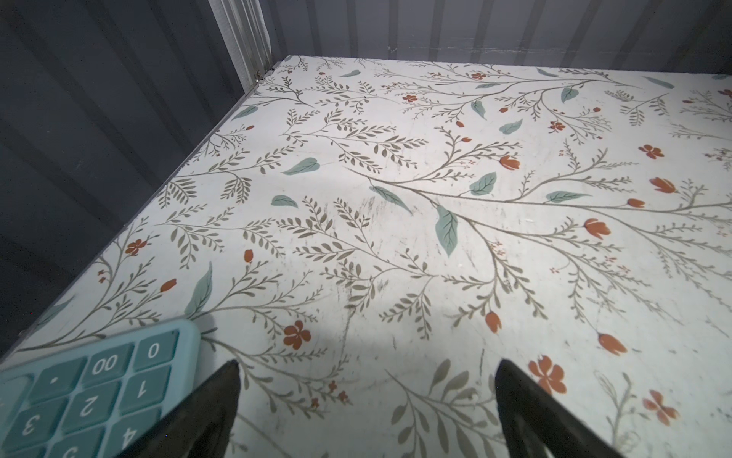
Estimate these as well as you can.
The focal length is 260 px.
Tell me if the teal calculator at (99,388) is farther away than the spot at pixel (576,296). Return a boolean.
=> false
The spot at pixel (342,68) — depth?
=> 0.330 m
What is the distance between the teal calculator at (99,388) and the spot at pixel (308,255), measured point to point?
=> 0.111 m
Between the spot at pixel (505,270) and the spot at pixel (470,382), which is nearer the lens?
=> the spot at pixel (470,382)
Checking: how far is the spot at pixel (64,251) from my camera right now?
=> 0.218 m
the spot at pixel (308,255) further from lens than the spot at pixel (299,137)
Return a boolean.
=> false
